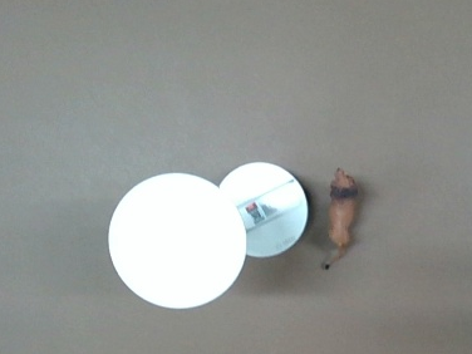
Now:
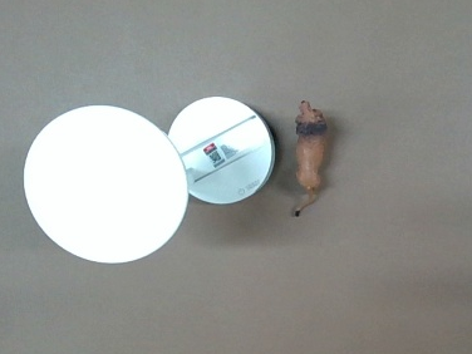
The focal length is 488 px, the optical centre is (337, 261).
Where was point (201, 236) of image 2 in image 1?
[240, 286]
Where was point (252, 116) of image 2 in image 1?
[291, 180]
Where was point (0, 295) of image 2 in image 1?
[49, 336]
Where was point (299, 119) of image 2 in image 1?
[334, 184]
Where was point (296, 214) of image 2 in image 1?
[326, 267]
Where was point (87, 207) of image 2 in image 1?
[159, 260]
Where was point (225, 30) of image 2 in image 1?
[269, 106]
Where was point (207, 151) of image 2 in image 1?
[249, 209]
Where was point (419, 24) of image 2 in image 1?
[439, 104]
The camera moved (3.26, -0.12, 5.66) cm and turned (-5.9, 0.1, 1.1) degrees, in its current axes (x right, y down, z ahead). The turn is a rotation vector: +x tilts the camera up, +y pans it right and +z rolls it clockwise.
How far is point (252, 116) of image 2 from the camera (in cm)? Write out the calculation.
In image 1: (291, 180)
Lens distortion: small
Without the rotation = (291, 180) rotated by (5.9, -0.1, -1.1) degrees = (287, 128)
Shift in x = 287 - 252 = 35 px
Pixels from centre = 287 - 337 = -50 px
Depth = (focal length * move right - pixels from centre * move ahead) / shift = (488 * 3.26 - (-50) * 5.66) / 35 = (1590.88 - (-283)) / 35 = 1873.88 / 35 = 53.5 cm
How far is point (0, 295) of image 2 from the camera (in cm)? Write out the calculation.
In image 1: (49, 336)
Lens distortion: small
Without the rotation = (49, 336) rotated by (5.9, -0.1, -1.1) degrees = (52, 291)
Shift in x = 52 - 0 = 52 px
Pixels from centre = 52 - 337 = -285 px
Depth = (focal length * move right - pixels from centre * move ahead) / shift = (488 * 3.26 - (-285) * 5.66) / 52 = (1590.88 - (-1613.1)) / 52 = 3203.98 / 52 = 61.6 cm
